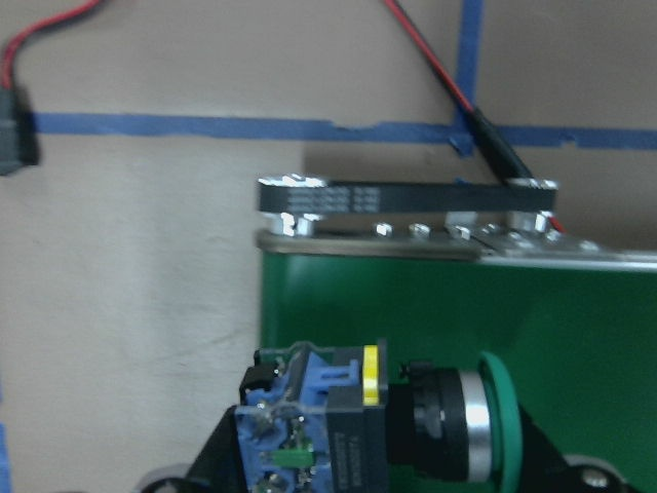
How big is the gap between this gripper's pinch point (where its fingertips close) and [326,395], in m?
0.039

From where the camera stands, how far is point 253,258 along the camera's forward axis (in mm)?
243

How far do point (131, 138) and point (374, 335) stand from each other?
0.494 feet

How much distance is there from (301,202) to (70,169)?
0.442 feet

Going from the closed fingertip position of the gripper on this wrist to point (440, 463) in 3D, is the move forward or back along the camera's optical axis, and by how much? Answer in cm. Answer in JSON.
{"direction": "back", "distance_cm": 3.3}

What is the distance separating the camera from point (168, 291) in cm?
24.6

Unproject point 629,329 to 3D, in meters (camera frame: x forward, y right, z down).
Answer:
(0.175, 0.110, 0.030)

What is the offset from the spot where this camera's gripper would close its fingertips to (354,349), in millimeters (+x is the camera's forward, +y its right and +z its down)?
(-16, -5, -27)

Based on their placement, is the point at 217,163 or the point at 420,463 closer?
the point at 420,463

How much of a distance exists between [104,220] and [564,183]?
9.05 inches

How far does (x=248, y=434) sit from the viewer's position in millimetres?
129

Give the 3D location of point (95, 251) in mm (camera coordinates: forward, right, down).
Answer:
(241, -119, 1)

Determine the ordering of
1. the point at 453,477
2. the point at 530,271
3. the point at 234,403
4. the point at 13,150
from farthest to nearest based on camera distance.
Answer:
the point at 234,403
the point at 13,150
the point at 530,271
the point at 453,477

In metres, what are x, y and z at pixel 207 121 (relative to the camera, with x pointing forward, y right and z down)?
(0.228, -0.059, -0.061)

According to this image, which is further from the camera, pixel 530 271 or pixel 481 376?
pixel 530 271

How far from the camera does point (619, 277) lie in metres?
0.171

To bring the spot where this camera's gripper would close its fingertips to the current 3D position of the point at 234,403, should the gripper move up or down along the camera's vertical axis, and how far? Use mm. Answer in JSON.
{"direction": "down", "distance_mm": 27}

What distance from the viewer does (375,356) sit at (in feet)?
0.450

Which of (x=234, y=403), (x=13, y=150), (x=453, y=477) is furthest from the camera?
(x=234, y=403)

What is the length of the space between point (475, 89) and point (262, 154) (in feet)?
0.351

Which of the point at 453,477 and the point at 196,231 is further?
the point at 196,231

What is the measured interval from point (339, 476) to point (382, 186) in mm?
98

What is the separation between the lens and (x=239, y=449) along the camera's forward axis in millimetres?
131

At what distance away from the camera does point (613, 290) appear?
0.172 m

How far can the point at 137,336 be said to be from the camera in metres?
0.251

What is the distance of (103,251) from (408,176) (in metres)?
0.158

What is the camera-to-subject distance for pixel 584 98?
0.229 metres
